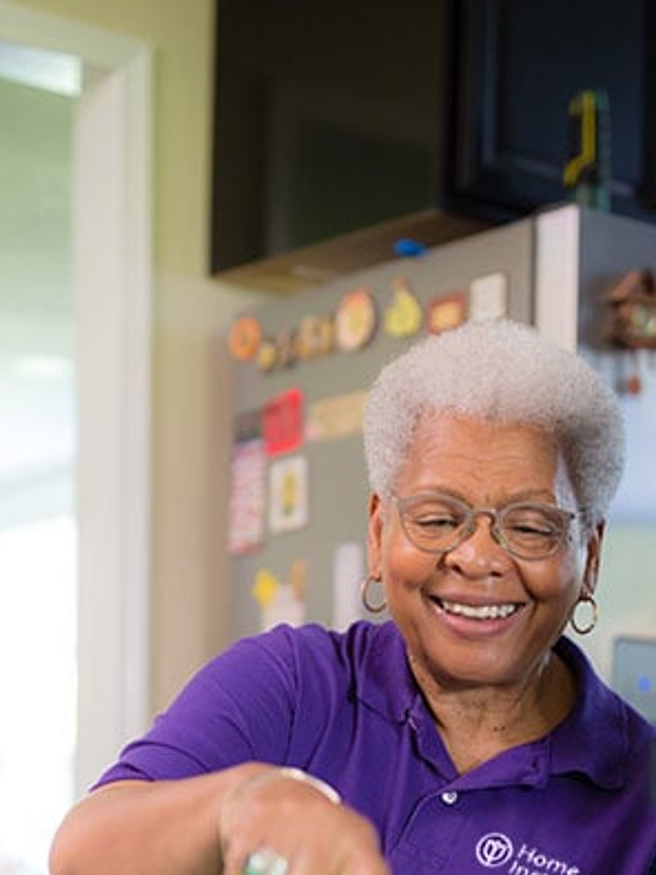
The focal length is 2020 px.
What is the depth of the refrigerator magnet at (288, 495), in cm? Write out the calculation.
Endpoints: (288, 456), (287, 532)
Actual span ≈ 12.4 cm
Span in pixels = √((288 - 287)² + (532 - 456)²) = 76 px
Depth = focal length × actual span / span in pixels = 2020 × 12.4 / 76 = 329.6 cm
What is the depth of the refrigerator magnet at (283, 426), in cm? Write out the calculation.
Endpoints: (283, 391), (283, 454)
Actual span ≈ 10.6 cm
Span in pixels = 454 - 391 = 63 px
Depth = focal length × actual span / span in pixels = 2020 × 10.6 / 63 = 339.9 cm
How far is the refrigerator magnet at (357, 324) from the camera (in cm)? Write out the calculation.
Endpoints: (355, 289), (355, 351)
Actual span ≈ 9.8 cm
Span in pixels = 351 - 289 = 62 px
Depth = focal length × actual span / span in pixels = 2020 × 9.8 / 62 = 319.3 cm
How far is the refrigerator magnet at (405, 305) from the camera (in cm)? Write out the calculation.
Endpoints: (402, 280), (402, 338)
Actual span ≈ 9.0 cm
Span in pixels = 338 - 280 = 58 px
Depth = focal length × actual span / span in pixels = 2020 × 9.0 / 58 = 313.4 cm
